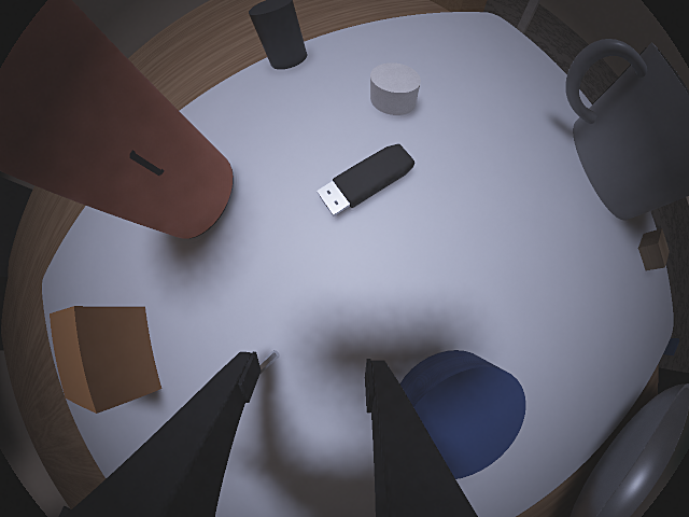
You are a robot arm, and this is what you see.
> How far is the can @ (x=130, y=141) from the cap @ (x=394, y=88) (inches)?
about 4.5 in
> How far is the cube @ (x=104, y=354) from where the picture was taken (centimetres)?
about 7.5 cm
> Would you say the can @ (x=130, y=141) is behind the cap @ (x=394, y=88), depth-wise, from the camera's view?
nope
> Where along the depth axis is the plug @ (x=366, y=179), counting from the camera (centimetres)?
about 10.4 cm
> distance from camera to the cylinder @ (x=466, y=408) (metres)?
about 0.069 m
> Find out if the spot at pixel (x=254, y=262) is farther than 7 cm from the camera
yep
